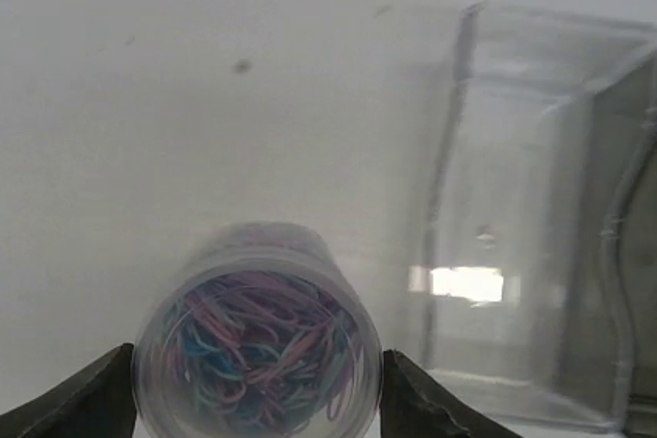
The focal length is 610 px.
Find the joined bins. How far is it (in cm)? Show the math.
Location: (595, 213)
Endpoints: (587, 429), (637, 23)
Apparent span = sqrt((637 - 587)**2 + (429 - 23)**2) = 409 px
Real span ~ 20.4 cm
Depth = focal length * real span / apparent span = 610 * 20.4 / 409 = 30.4 cm
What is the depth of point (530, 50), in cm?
29.9
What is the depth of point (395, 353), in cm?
14.4
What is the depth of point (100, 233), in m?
0.296
